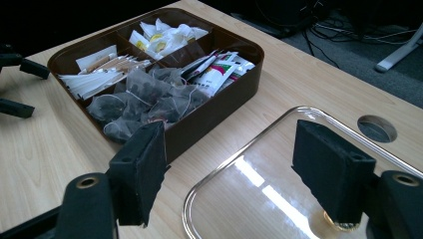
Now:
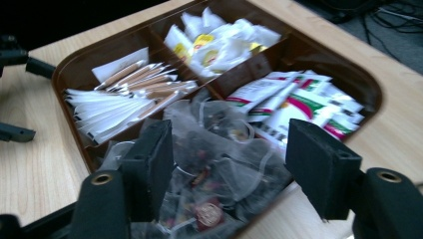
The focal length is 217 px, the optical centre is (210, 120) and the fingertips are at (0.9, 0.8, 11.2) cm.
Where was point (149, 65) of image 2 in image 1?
[118, 57]
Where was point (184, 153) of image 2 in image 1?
[141, 94]
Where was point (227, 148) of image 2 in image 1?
[169, 89]
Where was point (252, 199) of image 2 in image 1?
[184, 114]
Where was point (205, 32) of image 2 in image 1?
[157, 33]
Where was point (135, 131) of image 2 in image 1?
[110, 90]
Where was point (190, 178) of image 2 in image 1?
[146, 107]
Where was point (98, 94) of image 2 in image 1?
[81, 75]
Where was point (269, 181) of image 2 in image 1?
[194, 104]
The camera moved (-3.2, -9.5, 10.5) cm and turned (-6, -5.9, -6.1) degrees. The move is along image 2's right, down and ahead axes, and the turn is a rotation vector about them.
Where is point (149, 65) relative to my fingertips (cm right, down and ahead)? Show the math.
Match in image 1: (118, 57)
Lens distortion: small
Without the rotation = (118, 57) rotated by (6, 5.9, 6.1) degrees = (149, 26)
Disparity in y = 26 − 65 = -39 px
Pixels from centre = 26 − 120 = -94 px
Depth = (focal length × move down − pixels from centre × move ahead) / disparity = (217 × (-9.5) − (-94) × 10.5) / (-39) = (-2061.5 − (-987)) / (-39) = -1074.5 / (-39) = 27.6 cm
Right of the camera = (x − centre x) × depth / focal length = (149 − 210) × 27.6 / 217 = -7.8 cm
Down from the camera = (y − centre y) × depth / focal length = (65 − 120) × 27.6 / 217 = -7.0 cm
Offset = (right, down, depth) − fingertips = (-7.8, -7.0, 27.6) − (0.9, 0.8, 11.2) = (-8.7, -7.8, 16.4) cm
Between the fingers? no
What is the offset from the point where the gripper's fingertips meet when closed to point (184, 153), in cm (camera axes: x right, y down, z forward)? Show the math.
Match in image 1: (141, 94)
Lens distortion: small
Without the rotation = (141, 94) rotated by (6, 5.9, 6.1) degrees = (168, 66)
Disparity in y = 66 − 153 = -87 px
Pixels from centre = 66 − 120 = -54 px
Depth = (focal length × move down − pixels from centre × move ahead) / disparity = (217 × (-9.5) − (-54) × 10.5) / (-87) = (-2061.5 − (-567)) / (-87) = -1494.5 / (-87) = 17.2 cm
Right of the camera = (x − centre x) × depth / focal length = (184 − 210) × 17.2 / 217 = -2.1 cm
Down from the camera = (y − centre y) × depth / focal length = (153 − 120) × 17.2 / 217 = 2.6 cm
Offset = (right, down, depth) − fingertips = (-2.1, 2.6, 17.2) − (0.9, 0.8, 11.2) = (-3.0, 1.8, 6.0) cm
Between the fingers? no
